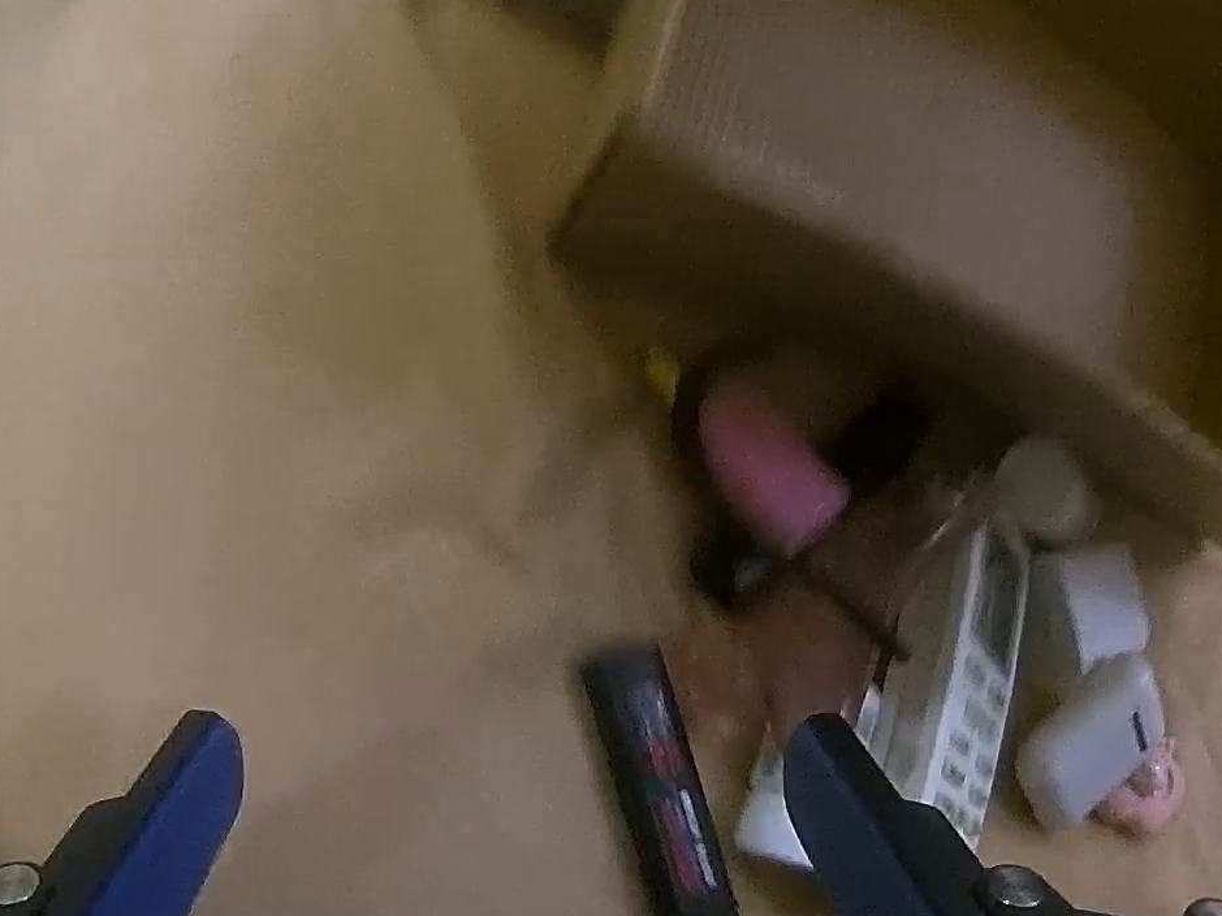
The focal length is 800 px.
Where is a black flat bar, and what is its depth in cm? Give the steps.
Position in the image: (660, 800)
Edges: (620, 819), (704, 792)
Apparent size = √((704 − 620)² + (819 − 792)²) = 88 px
True size ≈ 2.0 cm
Depth = focal length × true size ÷ apparent size = 800 × 2.0 ÷ 88 = 18.2 cm
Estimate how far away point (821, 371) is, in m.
0.200
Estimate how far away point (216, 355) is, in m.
0.174
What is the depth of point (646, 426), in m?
0.188
